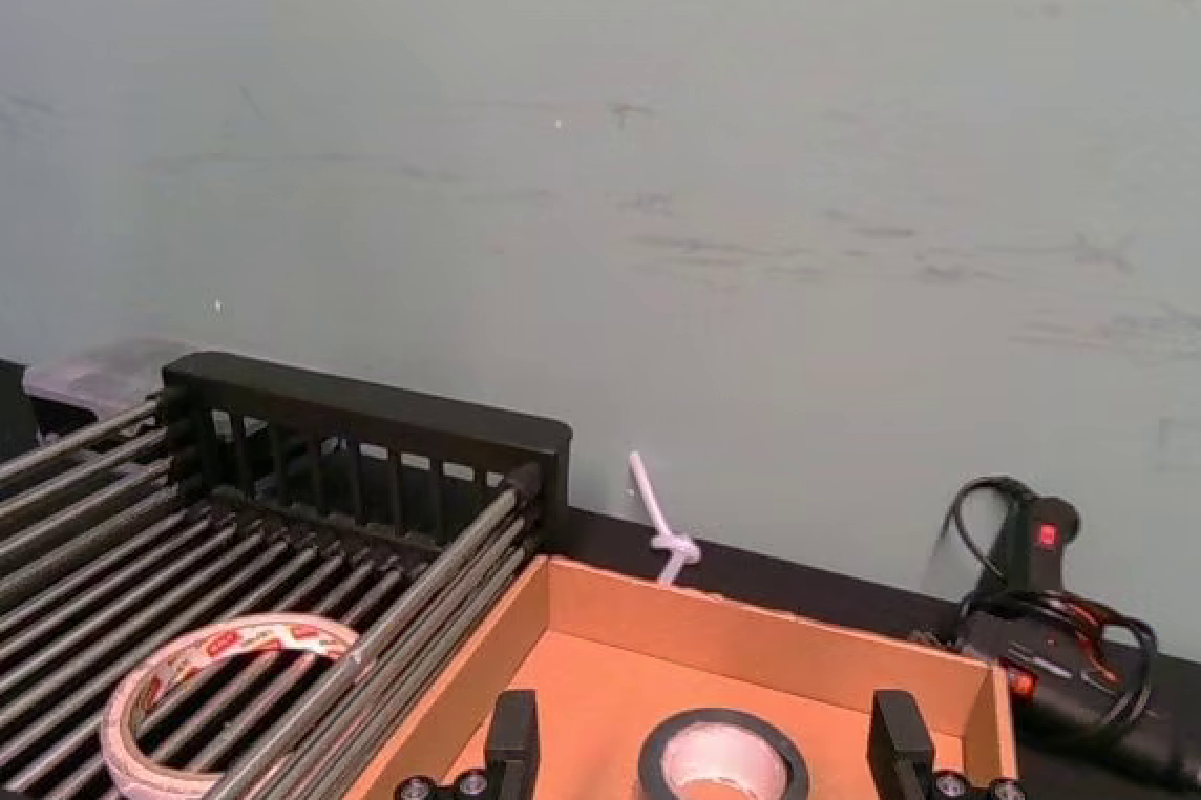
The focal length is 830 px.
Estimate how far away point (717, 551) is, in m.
0.457
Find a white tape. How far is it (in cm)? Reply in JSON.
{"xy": [148, 782], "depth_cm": 26.3}
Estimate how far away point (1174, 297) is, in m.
0.350
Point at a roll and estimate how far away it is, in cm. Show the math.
Location: (721, 792)
Edges: (635, 794), (807, 794)
Size in the image = 807 − 635 = 172 px
Physical size ≈ 5.7 cm
Depth = focal length × physical size ÷ size in the image = 830 × 5.7 ÷ 172 = 27.5 cm
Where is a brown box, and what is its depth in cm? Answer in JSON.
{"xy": [618, 654], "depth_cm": 37.3}
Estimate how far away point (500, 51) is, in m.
0.398
